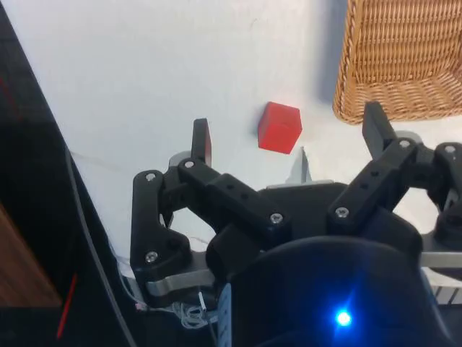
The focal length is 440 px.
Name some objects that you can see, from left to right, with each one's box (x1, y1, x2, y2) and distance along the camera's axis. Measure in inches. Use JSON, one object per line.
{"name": "red cube", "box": [258, 102, 302, 154], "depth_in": 23.8}
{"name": "wicker basket", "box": [333, 0, 462, 124], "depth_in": 22.1}

